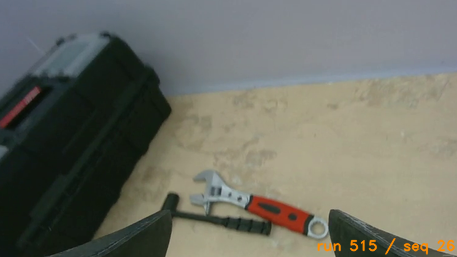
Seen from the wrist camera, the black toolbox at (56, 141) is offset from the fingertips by 12 inches left.
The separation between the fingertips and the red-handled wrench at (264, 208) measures 11 inches.
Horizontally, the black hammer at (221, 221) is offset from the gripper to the left.
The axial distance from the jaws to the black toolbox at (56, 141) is 9 inches.
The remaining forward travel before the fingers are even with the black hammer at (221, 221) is 6 inches.
